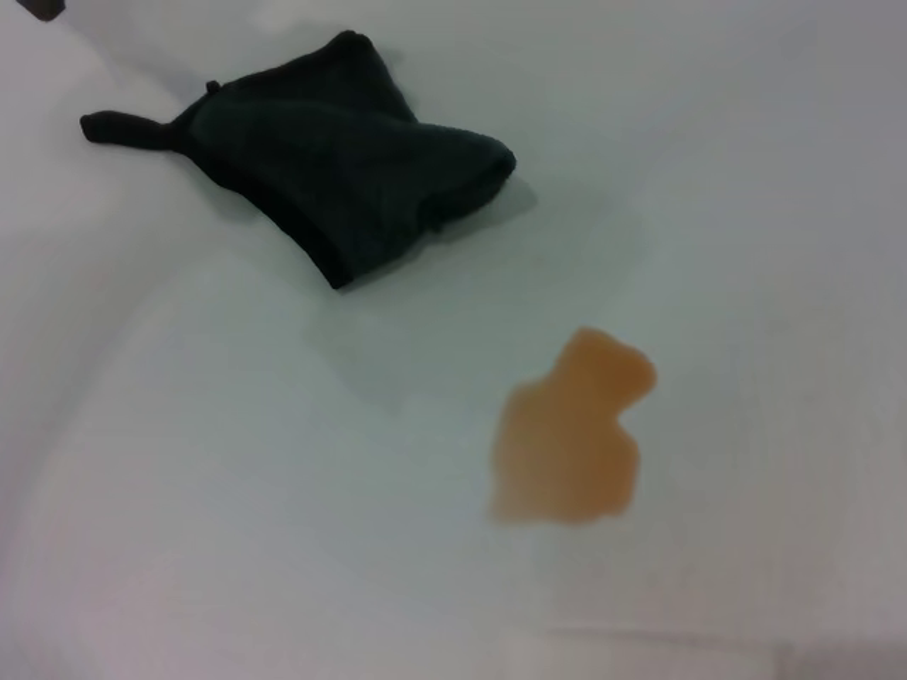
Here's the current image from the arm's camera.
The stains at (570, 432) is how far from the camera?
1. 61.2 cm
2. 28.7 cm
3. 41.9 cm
2. 28.7 cm
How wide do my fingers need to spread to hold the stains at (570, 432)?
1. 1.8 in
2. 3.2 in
1. 1.8 in
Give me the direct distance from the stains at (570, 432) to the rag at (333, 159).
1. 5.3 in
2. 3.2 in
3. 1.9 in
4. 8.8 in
1. 5.3 in
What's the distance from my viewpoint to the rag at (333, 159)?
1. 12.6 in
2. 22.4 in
1. 12.6 in
